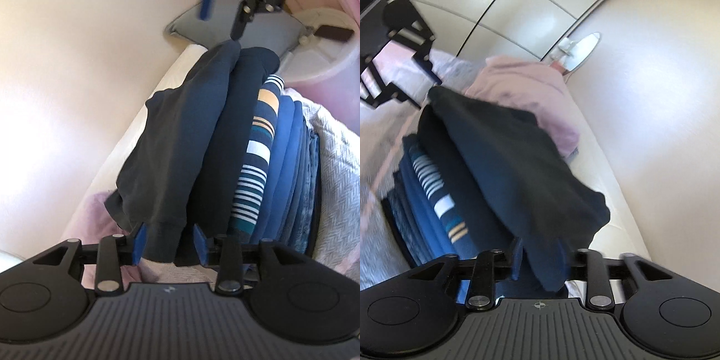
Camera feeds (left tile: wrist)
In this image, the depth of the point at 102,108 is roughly 0.744 m.
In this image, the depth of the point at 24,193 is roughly 0.802 m.
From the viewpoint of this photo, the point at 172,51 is 0.702 m away.
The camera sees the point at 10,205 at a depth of 0.800 m.
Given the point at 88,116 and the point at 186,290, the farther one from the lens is the point at 88,116.
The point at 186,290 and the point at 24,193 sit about 1.049 m from each other.
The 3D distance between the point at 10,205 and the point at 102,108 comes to 0.692 m.
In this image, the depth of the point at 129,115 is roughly 0.797 m.
